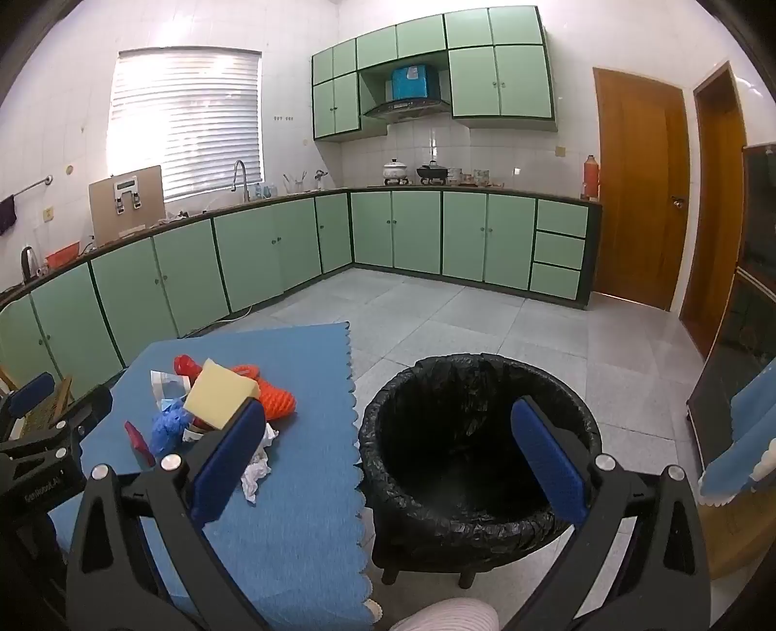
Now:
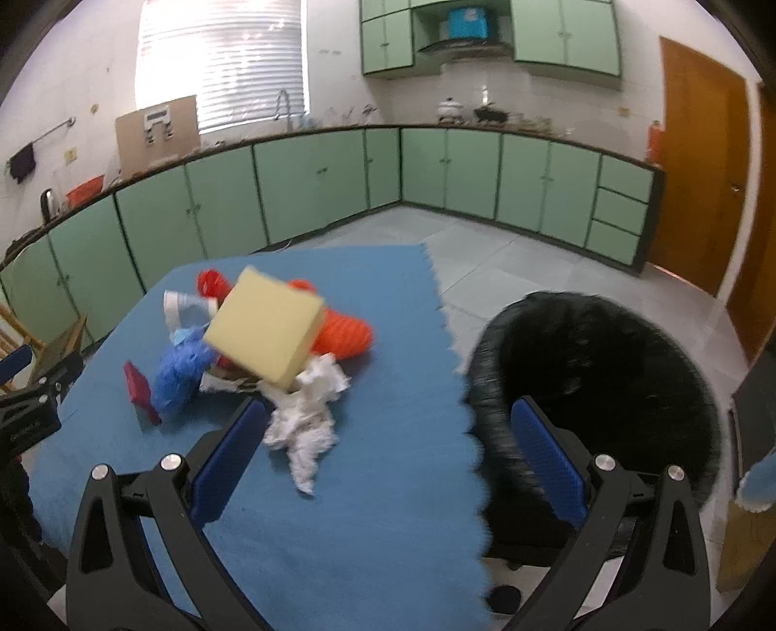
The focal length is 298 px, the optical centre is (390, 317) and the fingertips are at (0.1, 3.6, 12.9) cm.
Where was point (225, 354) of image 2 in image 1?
[198, 417]
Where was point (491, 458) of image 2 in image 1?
[367, 480]
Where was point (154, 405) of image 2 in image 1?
[151, 451]
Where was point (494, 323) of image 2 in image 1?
[385, 387]
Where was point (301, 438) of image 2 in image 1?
[247, 468]
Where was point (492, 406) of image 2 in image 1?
[370, 446]
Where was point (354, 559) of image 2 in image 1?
[279, 541]
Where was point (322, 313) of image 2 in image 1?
[258, 389]
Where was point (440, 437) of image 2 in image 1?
[337, 467]
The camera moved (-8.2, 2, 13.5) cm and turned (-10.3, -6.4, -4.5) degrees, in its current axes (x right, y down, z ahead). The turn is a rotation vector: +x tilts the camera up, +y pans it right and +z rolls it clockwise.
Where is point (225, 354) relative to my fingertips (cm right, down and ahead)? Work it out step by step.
Same point in image 1: (198, 417)
Lens distortion: too large to triangulate
Estimated depth ≈ 22.2 cm
Right of the camera ≈ -13.8 cm
Down from the camera ≈ 3.1 cm
From the fingertips = (right, down, depth) - fingertips = (-13.8, 3.1, 22.2) - (0.1, 3.6, 12.9) = (-13.9, -0.5, 9.3) cm
Would closing now pinch that exact spot? no
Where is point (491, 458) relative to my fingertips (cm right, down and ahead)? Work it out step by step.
Same point in image 1: (367, 480)
Lens distortion: too large to triangulate
Estimated depth ≈ 20.4 cm
Right of the camera ≈ 7.9 cm
Down from the camera ≈ 11.0 cm
From the fingertips = (right, down, depth) - fingertips = (7.9, 11.0, 20.4) - (0.1, 3.6, 12.9) = (7.8, 7.4, 7.5) cm
Would closing now pinch that exact spot? no
